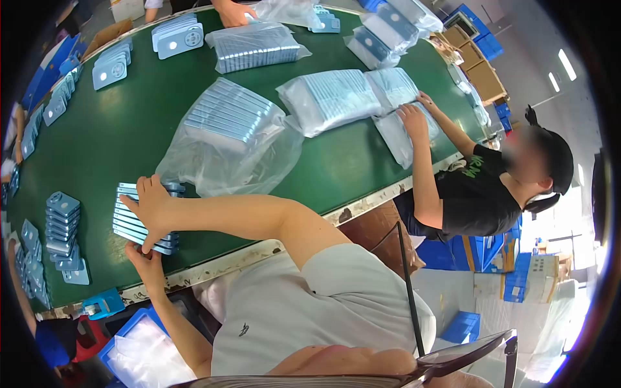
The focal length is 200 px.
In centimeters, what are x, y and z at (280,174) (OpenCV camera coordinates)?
(-5.8, -5.7, 47.7)

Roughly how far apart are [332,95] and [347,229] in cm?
83.0

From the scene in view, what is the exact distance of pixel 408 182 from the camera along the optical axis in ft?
2.133

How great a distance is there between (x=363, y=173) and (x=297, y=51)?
17.92 inches

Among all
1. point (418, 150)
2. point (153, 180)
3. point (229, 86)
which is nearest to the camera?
point (153, 180)

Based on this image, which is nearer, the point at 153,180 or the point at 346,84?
the point at 153,180

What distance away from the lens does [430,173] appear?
0.476 metres

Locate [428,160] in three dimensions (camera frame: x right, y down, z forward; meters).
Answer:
(0.355, -0.106, 0.482)

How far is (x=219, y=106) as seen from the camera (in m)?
0.388

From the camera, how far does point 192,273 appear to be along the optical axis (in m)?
0.386

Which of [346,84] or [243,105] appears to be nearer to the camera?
[243,105]

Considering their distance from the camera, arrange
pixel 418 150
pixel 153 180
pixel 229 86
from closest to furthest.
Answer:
pixel 153 180 → pixel 229 86 → pixel 418 150

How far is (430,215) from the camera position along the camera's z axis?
477 mm

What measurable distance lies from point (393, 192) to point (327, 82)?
0.398 meters

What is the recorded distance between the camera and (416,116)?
0.495 m

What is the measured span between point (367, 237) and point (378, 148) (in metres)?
0.529

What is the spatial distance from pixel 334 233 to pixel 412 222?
2.048 ft

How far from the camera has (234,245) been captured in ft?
1.406

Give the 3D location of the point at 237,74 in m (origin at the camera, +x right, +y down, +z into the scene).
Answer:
(-0.209, -0.385, 0.511)

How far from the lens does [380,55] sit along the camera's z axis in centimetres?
59.5

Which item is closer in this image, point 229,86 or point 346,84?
point 229,86

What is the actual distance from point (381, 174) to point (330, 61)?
483 mm

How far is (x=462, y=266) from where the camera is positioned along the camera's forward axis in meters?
0.916
